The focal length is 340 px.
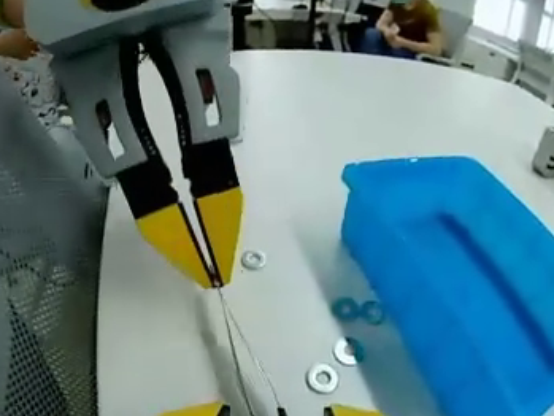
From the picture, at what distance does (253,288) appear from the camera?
0.188 metres

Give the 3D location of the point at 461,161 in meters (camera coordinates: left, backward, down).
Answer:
(-0.137, -0.224, -0.038)

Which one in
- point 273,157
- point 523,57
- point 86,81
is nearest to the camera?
point 86,81

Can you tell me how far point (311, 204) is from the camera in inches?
10.02

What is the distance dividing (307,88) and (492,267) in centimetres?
36.6

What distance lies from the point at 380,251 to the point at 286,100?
0.985ft

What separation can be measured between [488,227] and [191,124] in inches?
8.34

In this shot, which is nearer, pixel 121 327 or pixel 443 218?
pixel 121 327

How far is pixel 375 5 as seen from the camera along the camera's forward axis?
195.6 centimetres

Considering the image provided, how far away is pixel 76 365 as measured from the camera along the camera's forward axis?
0.149m

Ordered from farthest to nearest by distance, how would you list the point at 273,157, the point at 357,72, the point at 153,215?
the point at 357,72, the point at 273,157, the point at 153,215

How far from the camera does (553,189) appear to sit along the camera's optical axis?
0.328 m

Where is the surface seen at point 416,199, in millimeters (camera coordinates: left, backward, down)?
(-101, -230, -8)

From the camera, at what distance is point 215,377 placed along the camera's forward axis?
0.144m

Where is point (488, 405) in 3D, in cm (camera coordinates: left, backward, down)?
(-8.7, -9.8, 7.7)

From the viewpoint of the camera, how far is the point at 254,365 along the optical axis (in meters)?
0.150

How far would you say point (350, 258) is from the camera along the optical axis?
0.694 ft

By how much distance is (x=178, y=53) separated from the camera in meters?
0.119

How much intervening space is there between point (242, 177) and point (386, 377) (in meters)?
0.189

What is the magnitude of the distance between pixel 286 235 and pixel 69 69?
165mm

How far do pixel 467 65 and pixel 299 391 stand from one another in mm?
3602

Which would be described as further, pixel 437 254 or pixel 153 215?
pixel 437 254

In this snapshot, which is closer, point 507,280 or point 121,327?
point 121,327
